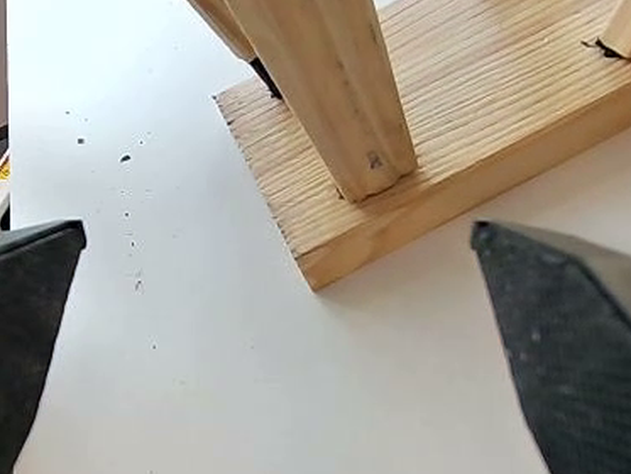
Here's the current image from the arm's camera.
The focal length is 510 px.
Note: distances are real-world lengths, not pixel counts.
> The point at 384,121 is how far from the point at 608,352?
approx. 0.143 metres
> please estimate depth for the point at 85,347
approx. 0.257 metres
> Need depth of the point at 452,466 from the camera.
approx. 0.182 metres
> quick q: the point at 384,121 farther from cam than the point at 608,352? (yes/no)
yes
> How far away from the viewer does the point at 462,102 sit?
approx. 0.238 metres
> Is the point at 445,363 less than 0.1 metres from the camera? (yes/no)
no
